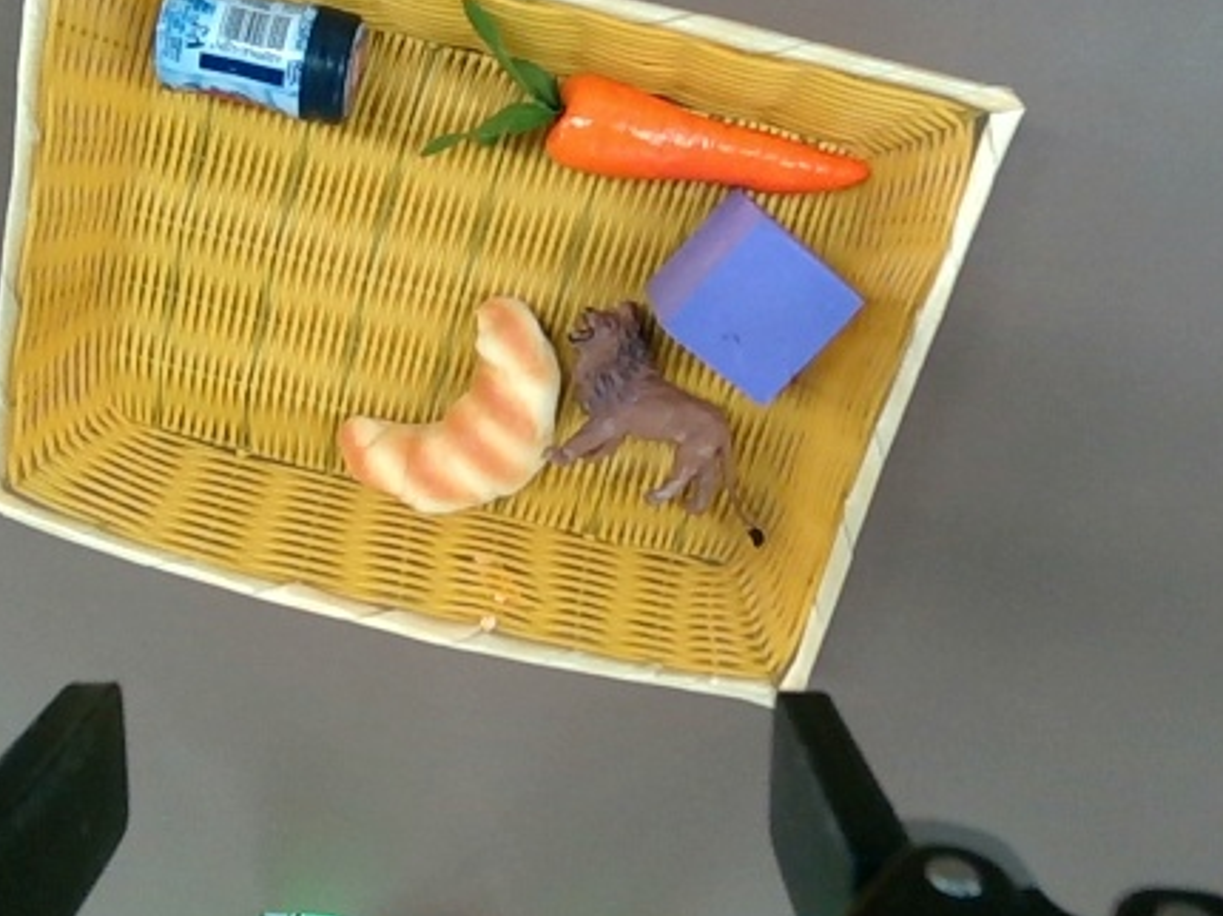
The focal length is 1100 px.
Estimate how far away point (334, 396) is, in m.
0.536
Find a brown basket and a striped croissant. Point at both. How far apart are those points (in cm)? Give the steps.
Brown basket: at (231, 280), depth ≈ 52.1 cm
Striped croissant: at (465, 459), depth ≈ 50.5 cm
Gap across the image ≈ 13.9 cm
Depth gap = 52.1 − 50.5 = 1.6 cm
Total distance = √(gap across the image² + depth gap²) = √(13.9² + 1.6²) = 14.0 cm
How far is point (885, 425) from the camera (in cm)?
45.5
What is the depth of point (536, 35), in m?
0.451
